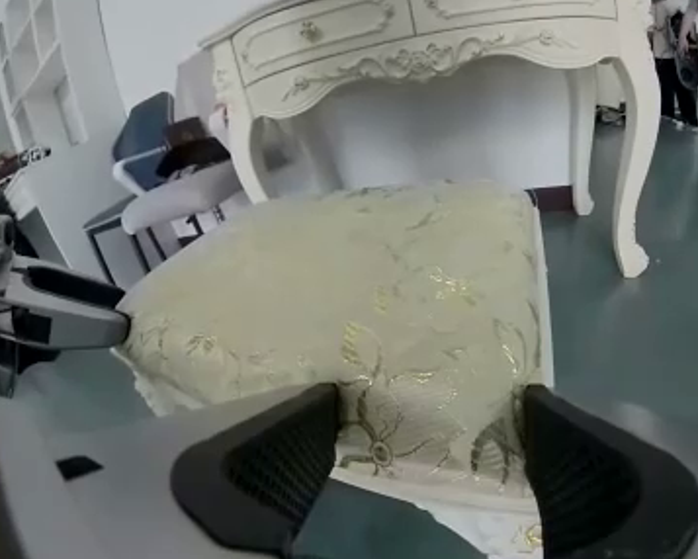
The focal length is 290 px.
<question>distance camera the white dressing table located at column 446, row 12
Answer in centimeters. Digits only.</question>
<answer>38.7</answer>
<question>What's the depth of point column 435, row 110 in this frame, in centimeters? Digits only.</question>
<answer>84.4</answer>
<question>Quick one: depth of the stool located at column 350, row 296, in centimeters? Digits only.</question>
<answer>12.0</answer>
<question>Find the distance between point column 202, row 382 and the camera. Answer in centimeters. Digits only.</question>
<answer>12.9</answer>
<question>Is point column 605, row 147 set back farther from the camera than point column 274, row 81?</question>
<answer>yes</answer>
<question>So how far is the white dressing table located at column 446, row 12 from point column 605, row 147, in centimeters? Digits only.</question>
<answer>159.4</answer>
